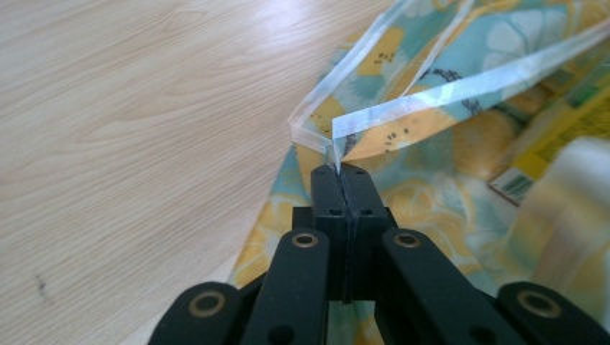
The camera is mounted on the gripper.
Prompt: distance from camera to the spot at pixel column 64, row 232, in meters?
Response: 0.146

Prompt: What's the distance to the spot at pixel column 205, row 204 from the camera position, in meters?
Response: 0.153

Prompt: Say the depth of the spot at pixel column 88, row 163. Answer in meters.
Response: 0.163

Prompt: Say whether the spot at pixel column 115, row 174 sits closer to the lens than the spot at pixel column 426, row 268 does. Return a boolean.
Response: false

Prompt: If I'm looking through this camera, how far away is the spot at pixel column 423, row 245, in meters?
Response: 0.071

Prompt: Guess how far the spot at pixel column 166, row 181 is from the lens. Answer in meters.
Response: 0.159

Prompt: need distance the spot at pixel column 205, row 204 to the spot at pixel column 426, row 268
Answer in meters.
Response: 0.117

